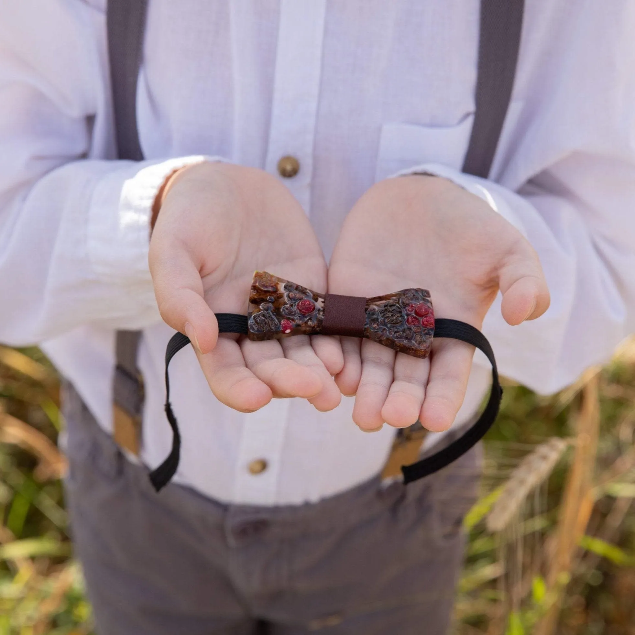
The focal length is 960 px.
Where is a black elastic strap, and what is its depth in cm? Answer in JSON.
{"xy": [409, 470], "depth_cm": 50.3}
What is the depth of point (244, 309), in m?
0.49
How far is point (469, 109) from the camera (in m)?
0.54
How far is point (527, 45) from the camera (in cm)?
52.4
